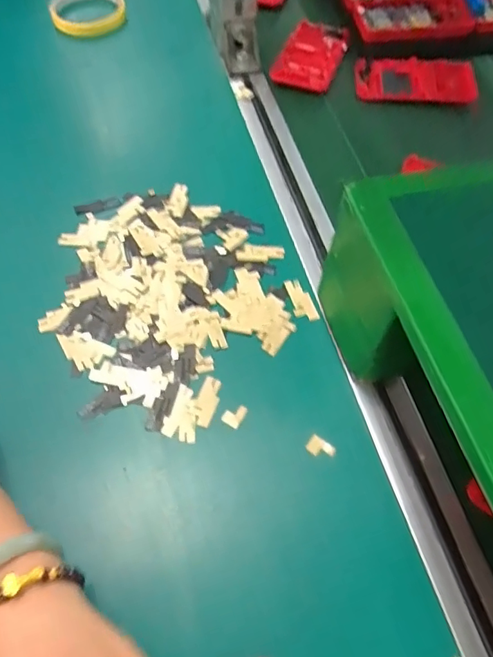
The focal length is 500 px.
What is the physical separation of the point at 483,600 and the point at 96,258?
40.3 cm

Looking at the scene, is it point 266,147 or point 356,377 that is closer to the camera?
point 356,377

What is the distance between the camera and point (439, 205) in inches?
13.33

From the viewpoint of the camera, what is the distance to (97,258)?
43.1cm

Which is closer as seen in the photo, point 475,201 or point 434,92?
point 475,201

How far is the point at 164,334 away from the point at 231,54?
0.356m

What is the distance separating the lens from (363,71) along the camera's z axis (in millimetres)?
586

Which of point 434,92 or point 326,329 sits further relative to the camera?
point 434,92

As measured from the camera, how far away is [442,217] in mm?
338

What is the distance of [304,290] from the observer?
42.9 cm

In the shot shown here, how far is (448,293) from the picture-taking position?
336 millimetres

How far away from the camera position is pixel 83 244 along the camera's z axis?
0.447 m

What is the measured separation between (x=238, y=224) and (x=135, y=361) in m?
0.163

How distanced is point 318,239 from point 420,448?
210mm

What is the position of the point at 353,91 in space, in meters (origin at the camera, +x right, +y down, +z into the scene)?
(0.107, -0.236, 0.578)

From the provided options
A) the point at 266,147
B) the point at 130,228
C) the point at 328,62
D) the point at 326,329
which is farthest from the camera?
the point at 328,62

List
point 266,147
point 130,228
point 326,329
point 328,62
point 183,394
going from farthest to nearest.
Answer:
point 328,62 > point 266,147 > point 130,228 > point 326,329 > point 183,394

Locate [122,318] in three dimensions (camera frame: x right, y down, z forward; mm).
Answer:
(-100, -5, 399)

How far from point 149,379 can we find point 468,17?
54.1cm

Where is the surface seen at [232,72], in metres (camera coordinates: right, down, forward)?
(-0.018, -0.259, 0.579)

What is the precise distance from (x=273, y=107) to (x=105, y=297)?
0.275m

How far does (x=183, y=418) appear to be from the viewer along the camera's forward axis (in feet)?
1.165

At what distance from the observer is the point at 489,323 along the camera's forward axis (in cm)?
32.8
